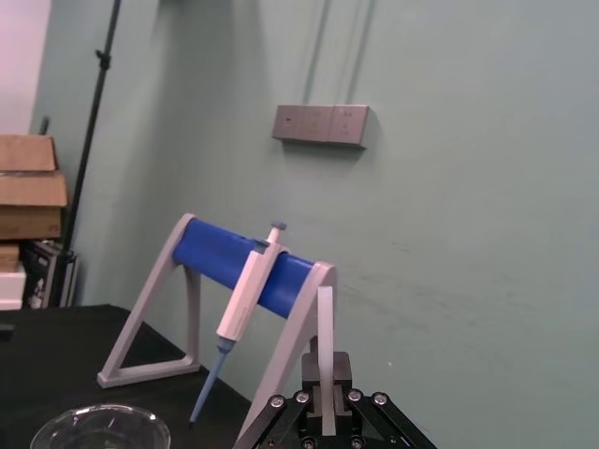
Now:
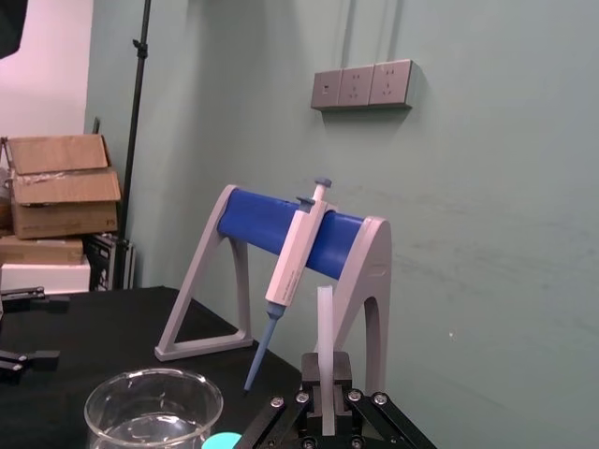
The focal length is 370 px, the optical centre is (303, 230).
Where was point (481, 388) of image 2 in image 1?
[414, 415]
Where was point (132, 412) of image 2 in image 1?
[77, 447]
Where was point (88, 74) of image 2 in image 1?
[40, 70]
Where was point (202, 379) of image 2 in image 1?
[152, 417]
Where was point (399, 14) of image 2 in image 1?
[359, 62]
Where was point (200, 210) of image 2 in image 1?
[153, 225]
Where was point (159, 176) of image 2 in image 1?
[111, 185]
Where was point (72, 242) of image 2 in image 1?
[7, 248]
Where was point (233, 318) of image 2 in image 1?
[181, 342]
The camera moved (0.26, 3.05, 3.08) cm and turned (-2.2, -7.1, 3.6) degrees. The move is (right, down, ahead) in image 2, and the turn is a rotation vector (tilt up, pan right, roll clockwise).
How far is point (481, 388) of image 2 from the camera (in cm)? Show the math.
Same point in image 1: (414, 415)
Lens distortion: small
Without the rotation = (414, 415) rotated by (2.2, 7.1, -3.6) degrees = (475, 397)
Parallax in y = 397 - 388 = 9 px, too small to triangulate
Estimated depth ~ 65.7 cm
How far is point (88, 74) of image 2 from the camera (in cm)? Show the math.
Same point in image 1: (40, 70)
Lens distortion: small
Without the rotation = (40, 70) rotated by (2.2, 7.1, -3.6) degrees = (91, 80)
Parallax in y = 80 - 74 = 6 px, too small to triangulate
Estimated depth ~ 239.5 cm
